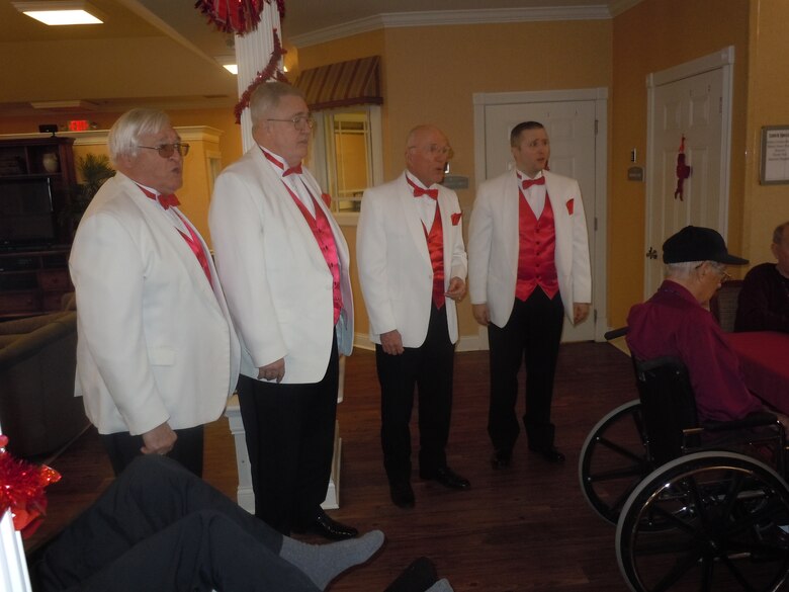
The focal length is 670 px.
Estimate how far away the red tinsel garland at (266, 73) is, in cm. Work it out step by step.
Endpoints: (279, 36), (235, 123)
True size ≈ 37.7 cm
Size in the image = √((279 − 235)² + (123 − 36)²) = 97 px
Depth = focal length × true size ÷ size in the image = 670 × 37.7 ÷ 97 = 260.4 cm
